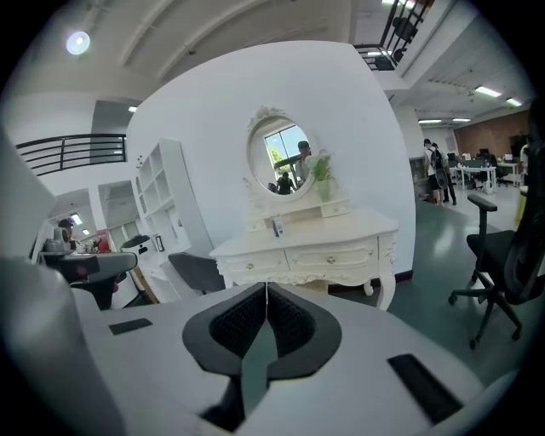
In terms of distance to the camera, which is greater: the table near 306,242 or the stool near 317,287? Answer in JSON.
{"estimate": "stool"}
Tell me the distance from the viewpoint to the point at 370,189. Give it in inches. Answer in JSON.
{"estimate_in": 28.9}
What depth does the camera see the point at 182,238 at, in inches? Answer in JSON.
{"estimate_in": 58.0}
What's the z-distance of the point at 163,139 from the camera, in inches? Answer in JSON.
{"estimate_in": 38.4}
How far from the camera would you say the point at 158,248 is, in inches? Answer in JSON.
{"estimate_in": 53.2}
